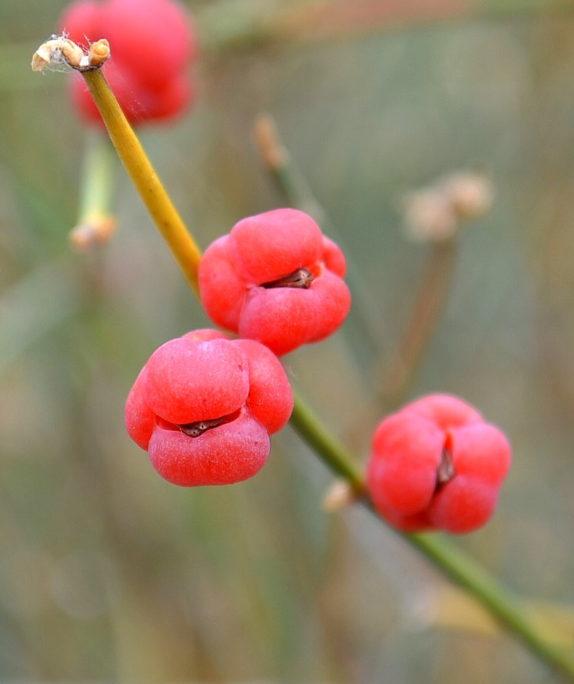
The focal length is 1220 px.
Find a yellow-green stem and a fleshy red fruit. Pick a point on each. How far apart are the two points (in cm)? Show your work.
Yellow-green stem: pixel (146, 178), depth ≈ 5.6 cm
Fleshy red fruit: pixel (209, 408), depth ≈ 5.6 cm
Difference across the image ≈ 1.1 cm
Depth difference = 5.6 - 5.6 = 0.0 cm
Straight-line distance = sqrt(difference across the image^2 + depth difference^2) = sqrt(1.1^2 + 0.0^2) = 1.1 cm
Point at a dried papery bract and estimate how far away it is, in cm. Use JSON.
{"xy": [70, 55], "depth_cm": 5.3}
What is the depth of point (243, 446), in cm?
5.6
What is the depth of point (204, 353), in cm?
5.6
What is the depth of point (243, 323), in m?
0.060
